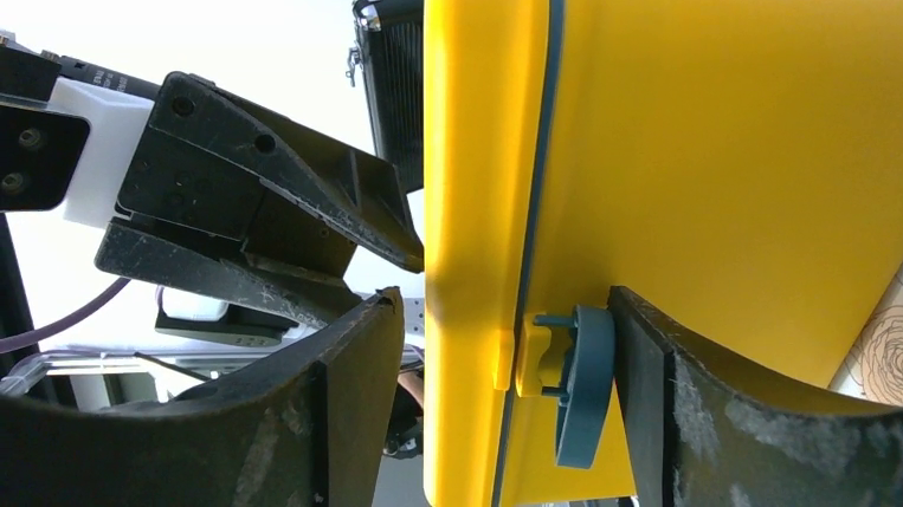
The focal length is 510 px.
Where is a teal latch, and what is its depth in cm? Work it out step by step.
Location: (580, 383)
Edge pixels: (572, 314), (590, 466)
Size in the image = √((590 - 572)² + (466 - 314)²) = 153 px
Actual size ≈ 3.9 cm
Depth = focal length × actual size / size in the image = 510 × 3.9 / 153 = 13.0 cm
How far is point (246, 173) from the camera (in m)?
0.222
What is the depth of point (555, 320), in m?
0.140
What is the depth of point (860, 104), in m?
0.131
